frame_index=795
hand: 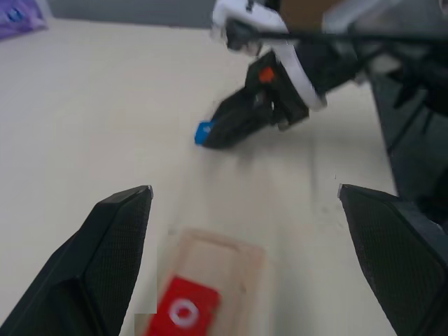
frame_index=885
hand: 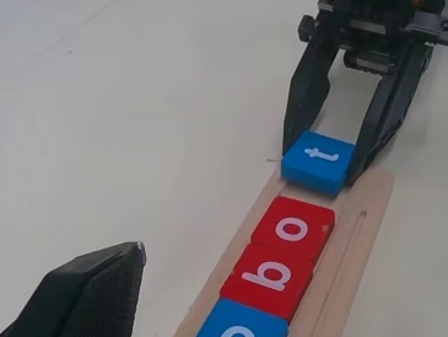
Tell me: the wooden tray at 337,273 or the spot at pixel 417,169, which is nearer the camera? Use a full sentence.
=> Comparing how far the wooden tray at 337,273 and the spot at pixel 417,169 are from the camera, the nearer is the wooden tray at 337,273.
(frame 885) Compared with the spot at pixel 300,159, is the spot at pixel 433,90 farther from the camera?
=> Yes
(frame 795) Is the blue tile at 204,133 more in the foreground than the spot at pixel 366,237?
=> No
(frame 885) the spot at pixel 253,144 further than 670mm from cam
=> No
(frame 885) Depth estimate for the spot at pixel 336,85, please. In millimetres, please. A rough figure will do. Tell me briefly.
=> The depth of the spot at pixel 336,85 is 310mm.
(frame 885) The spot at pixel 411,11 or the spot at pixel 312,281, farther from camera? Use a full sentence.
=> Between the spot at pixel 411,11 and the spot at pixel 312,281, the one lying at greater depth is the spot at pixel 411,11.
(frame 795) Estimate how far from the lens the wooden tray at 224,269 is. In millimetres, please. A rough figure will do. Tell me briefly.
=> The depth of the wooden tray at 224,269 is 180mm.
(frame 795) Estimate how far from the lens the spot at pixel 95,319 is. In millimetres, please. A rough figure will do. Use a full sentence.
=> As far as I can tell, the spot at pixel 95,319 is 62mm from the camera.
